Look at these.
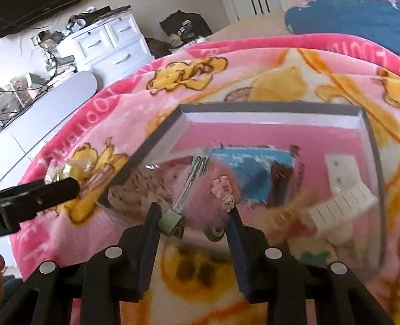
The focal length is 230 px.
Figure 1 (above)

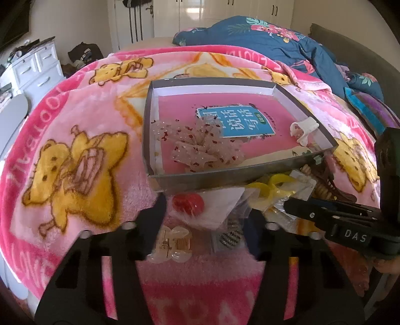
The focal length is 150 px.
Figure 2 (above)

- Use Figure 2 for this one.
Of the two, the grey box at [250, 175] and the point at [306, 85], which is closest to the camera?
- The grey box at [250, 175].
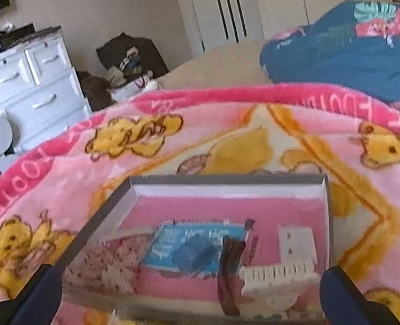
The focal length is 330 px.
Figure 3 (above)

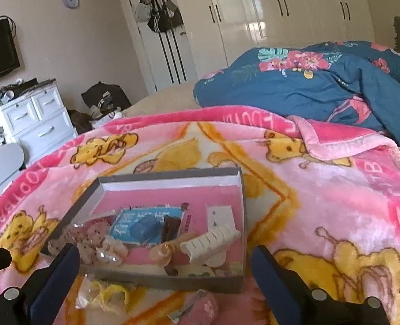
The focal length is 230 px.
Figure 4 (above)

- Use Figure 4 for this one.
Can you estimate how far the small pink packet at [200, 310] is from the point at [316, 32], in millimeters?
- 2836mm.
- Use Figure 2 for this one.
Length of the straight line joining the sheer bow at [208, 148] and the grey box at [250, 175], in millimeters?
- 57mm.
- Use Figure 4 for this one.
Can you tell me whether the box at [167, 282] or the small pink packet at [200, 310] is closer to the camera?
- The small pink packet.
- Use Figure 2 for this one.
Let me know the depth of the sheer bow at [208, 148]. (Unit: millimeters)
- 171mm.
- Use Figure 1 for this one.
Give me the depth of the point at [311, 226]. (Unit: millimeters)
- 159mm.
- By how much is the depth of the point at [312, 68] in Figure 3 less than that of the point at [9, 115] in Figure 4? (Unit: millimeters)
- 365mm.
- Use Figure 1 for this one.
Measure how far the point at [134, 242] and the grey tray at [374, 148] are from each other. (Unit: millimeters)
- 253mm.
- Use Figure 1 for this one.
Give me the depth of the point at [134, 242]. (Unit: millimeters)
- 85mm.
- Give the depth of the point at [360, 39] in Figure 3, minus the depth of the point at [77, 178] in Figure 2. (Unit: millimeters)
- 426mm.
